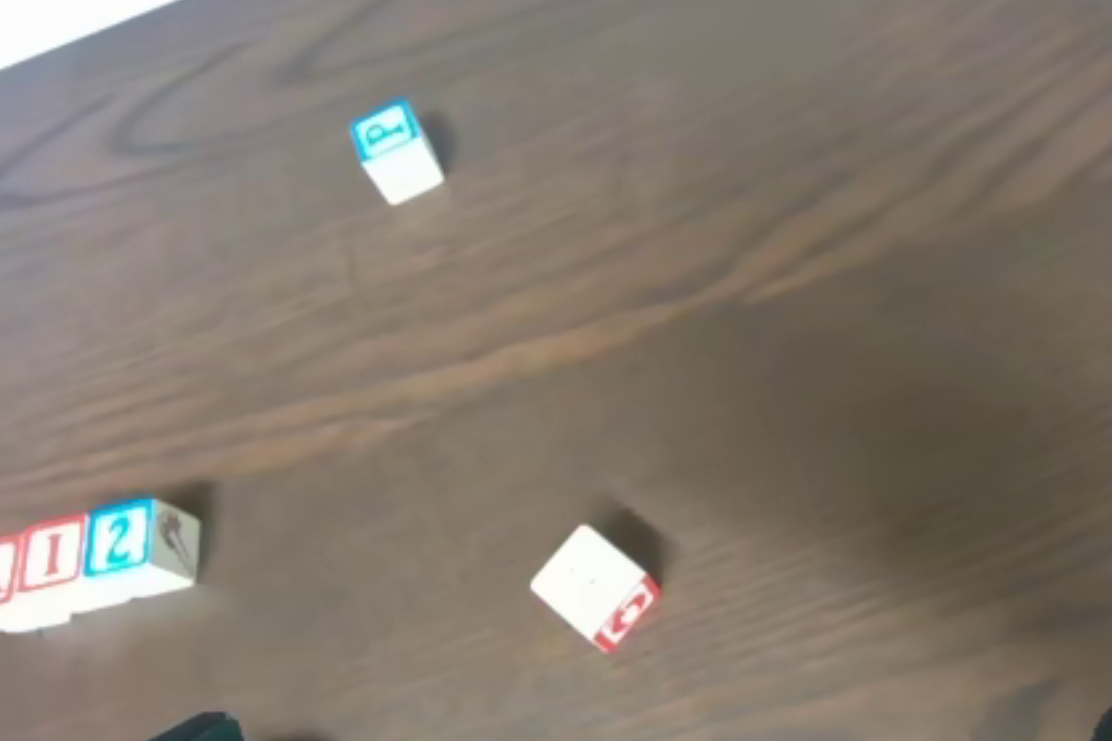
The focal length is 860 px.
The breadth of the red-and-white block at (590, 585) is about 1.6 in.
